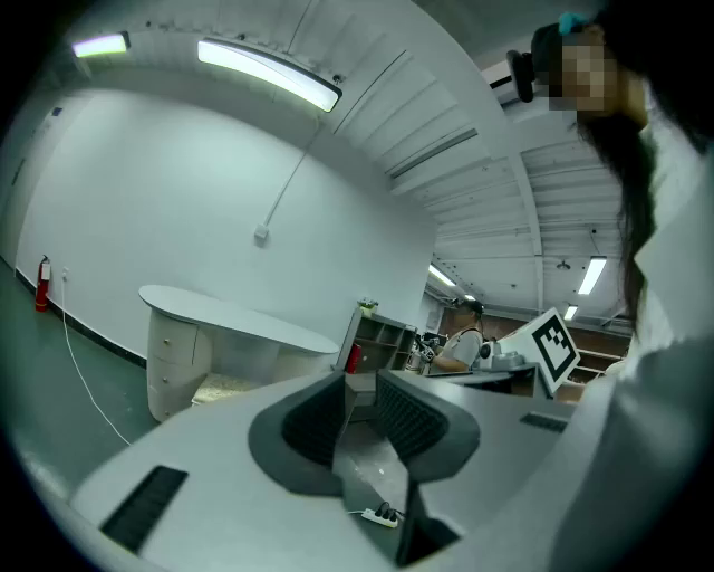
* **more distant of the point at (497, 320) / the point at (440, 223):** The point at (497, 320).
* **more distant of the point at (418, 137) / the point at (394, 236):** The point at (394, 236).
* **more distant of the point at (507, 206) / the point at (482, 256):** The point at (482, 256).
